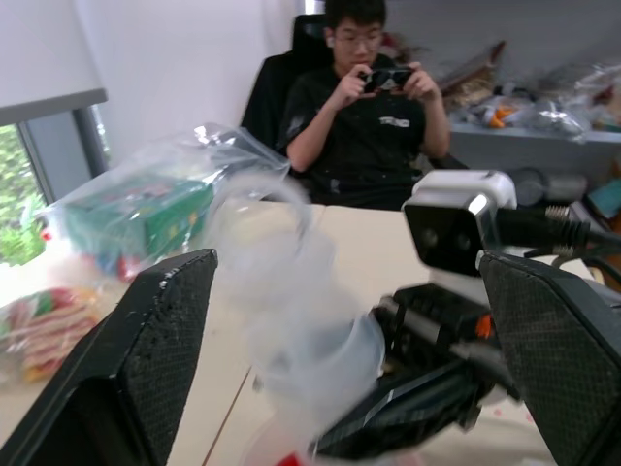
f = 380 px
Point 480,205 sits 15.5 centimetres from the camera.
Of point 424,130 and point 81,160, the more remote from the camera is point 424,130.
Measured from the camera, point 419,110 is 108.7 centimetres away.
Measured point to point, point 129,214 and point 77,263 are 13.3 centimetres apart.
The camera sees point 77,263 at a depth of 52.7 centimetres.
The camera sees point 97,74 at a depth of 79.3 centimetres.
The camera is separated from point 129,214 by 47.0 centimetres.
